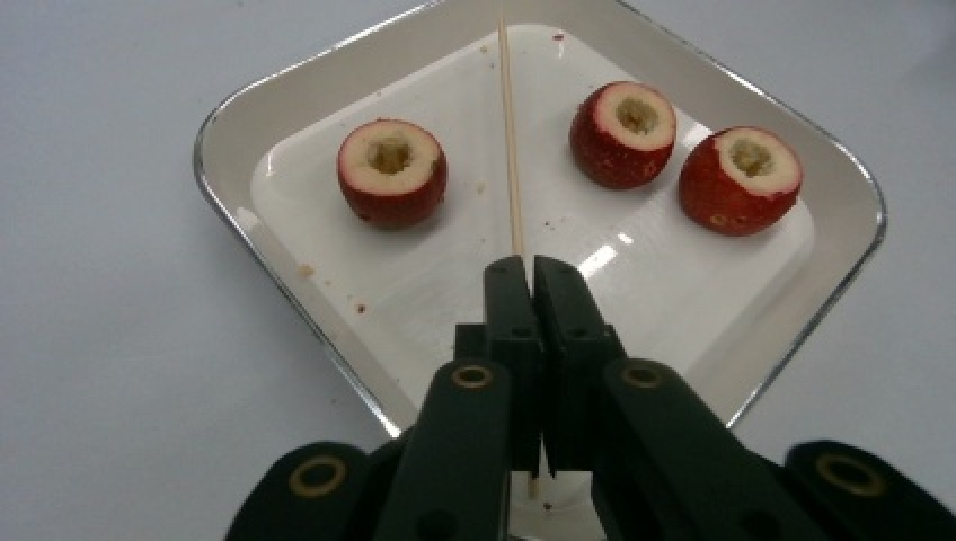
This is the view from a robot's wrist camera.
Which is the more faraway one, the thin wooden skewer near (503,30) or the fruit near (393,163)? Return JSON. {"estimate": "thin wooden skewer"}
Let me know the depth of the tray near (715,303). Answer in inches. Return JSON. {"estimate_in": 5.3}
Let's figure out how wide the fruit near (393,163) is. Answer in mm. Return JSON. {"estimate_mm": 28}
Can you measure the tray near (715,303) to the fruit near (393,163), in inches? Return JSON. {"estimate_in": 3.8}
